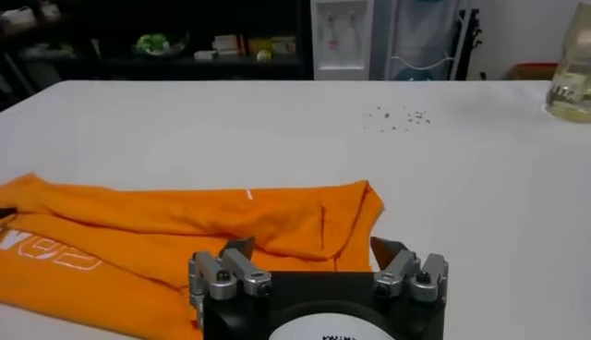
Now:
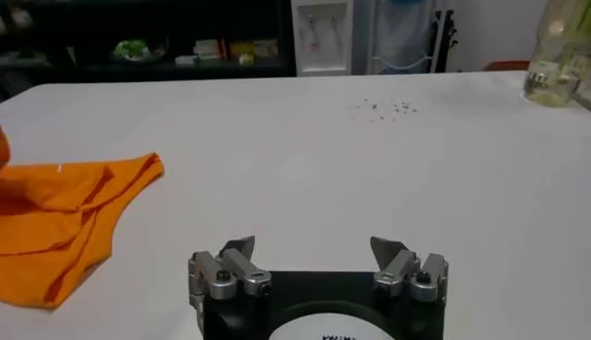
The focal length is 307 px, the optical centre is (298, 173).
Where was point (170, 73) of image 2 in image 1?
[189, 67]
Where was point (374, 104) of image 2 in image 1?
[387, 113]
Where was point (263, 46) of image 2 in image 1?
[281, 43]
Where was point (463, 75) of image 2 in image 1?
[483, 84]
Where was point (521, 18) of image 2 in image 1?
[552, 17]
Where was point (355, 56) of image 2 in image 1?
[373, 55]
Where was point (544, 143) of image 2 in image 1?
[563, 162]
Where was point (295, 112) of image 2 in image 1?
[308, 118]
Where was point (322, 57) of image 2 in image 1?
[340, 56]
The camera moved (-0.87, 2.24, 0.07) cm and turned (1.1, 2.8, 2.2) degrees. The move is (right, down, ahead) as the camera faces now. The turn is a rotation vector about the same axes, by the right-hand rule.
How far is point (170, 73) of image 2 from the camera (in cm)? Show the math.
Same point in image 1: (189, 67)
Lens distortion: small
Corrected for the turn = (189, 67) rotated by (-1.1, -2.8, -2.2) degrees = (169, 76)
Disparity in y = 76 - 73 = 3 px, too small to triangulate
Estimated depth ≈ 190.5 cm
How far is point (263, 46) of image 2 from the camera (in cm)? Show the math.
Same point in image 1: (281, 43)
Lens distortion: small
Corrected for the turn = (281, 43) rotated by (-1.1, -2.8, -2.2) degrees = (261, 50)
Disparity in y = 50 - 46 = 4 px, too small to triangulate
Estimated depth ≈ 182.6 cm
